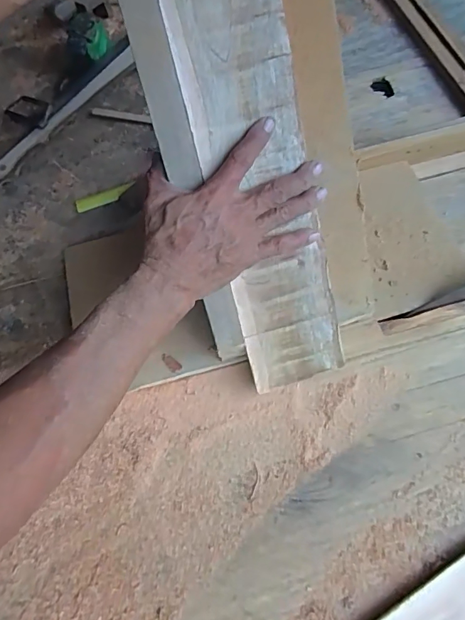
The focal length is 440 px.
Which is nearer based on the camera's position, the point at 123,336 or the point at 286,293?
the point at 123,336

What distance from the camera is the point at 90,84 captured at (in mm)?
652

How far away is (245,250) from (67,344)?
0.163 meters

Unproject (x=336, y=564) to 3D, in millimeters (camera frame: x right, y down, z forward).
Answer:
(97, 233, 447)

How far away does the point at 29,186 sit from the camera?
0.628m

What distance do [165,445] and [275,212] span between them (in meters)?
0.273

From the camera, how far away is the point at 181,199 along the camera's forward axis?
363mm

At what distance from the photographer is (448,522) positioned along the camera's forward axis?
1.492ft

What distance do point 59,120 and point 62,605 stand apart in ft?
1.981

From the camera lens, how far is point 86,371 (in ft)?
1.067

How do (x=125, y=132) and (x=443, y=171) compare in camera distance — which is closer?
(x=443, y=171)

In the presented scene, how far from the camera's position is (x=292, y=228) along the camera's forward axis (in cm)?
41.7

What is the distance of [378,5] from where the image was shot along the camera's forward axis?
0.730 m

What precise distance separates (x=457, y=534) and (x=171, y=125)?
464mm

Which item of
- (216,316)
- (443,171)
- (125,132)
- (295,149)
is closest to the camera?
(295,149)

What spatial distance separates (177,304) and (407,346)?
294 mm

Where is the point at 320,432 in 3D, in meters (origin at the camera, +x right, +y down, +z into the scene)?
(0.092, 0.126, 0.487)

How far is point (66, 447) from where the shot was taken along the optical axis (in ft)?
1.007

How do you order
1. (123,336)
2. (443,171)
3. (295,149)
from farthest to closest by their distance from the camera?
(443,171) → (295,149) → (123,336)

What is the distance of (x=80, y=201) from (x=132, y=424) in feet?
1.038

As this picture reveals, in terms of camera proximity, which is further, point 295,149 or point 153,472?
point 153,472

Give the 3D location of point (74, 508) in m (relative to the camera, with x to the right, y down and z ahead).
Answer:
(-0.158, 0.195, 0.474)

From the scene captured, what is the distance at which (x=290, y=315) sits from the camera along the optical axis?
45.4cm
